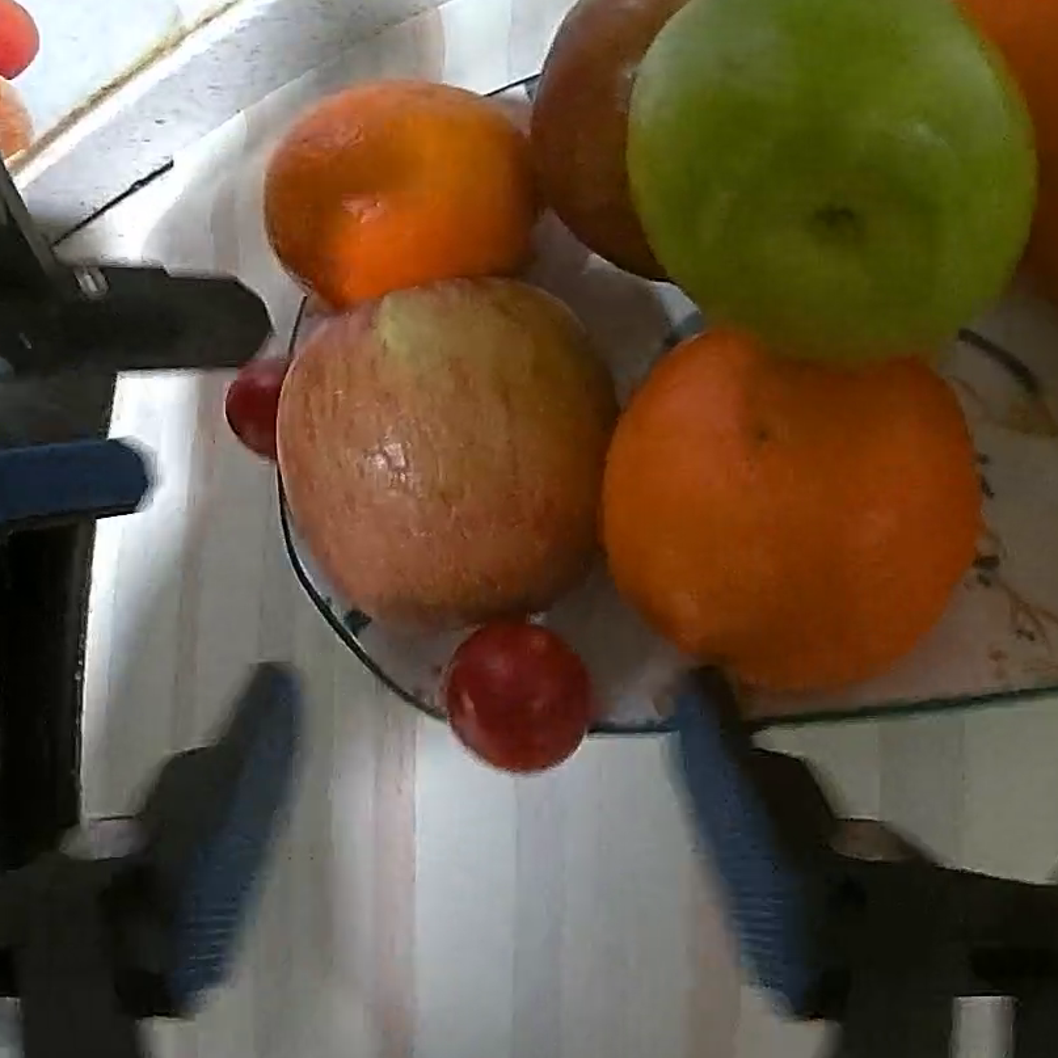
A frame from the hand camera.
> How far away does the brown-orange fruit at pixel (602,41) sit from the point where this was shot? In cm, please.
13.1 cm
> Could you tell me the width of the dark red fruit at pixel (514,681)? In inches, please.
1.0 in
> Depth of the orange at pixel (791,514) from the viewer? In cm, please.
10.6 cm
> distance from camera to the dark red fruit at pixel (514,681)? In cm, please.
12.3 cm
